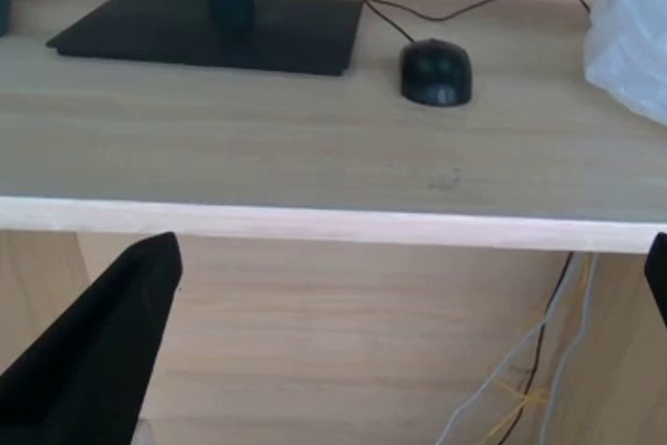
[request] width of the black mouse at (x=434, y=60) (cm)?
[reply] Maybe 5.1 centimeters.
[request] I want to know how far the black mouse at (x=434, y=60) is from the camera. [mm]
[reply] It's roughly 425 millimeters from the lens.
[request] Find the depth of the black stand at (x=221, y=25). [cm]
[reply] It's roughly 51.4 centimeters from the lens.
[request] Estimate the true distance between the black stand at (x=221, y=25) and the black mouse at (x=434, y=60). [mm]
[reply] I'd say 203 millimeters.
